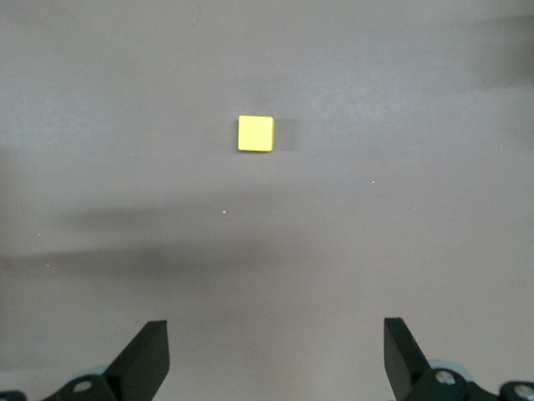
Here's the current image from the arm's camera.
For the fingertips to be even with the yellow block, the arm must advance 378 mm.
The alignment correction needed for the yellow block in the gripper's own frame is 48 mm to the left and 107 mm up.
